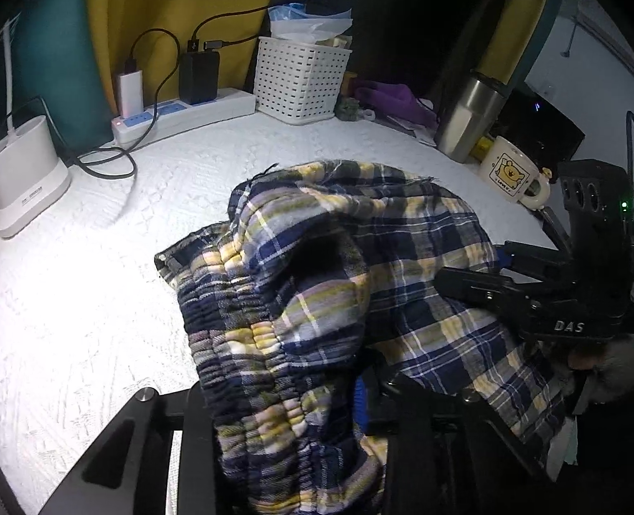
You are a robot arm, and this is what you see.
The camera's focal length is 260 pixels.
### From where the camera sits, does the white textured cloth @ 102,280 lie nearer than the bear mug @ 515,176?
Yes.

### does the camera sit more than 60 cm from the steel flask @ 473,113
No.

### is the camera less than 60 cm away from the spot at pixel 424,122
Yes.

### Is the purple cloth @ 390,97 further back in the scene than the power strip @ 185,113?
Yes.

### the white basket @ 302,80 vs the spot at pixel 477,356, which is further away
The white basket @ 302,80.

